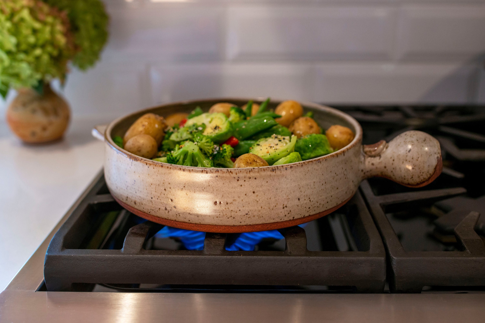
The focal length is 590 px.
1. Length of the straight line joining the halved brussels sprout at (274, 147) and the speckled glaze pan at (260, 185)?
9.2 centimeters.
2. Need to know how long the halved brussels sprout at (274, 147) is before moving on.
4.7 centimeters.
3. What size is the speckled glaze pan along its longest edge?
29.3 centimeters.
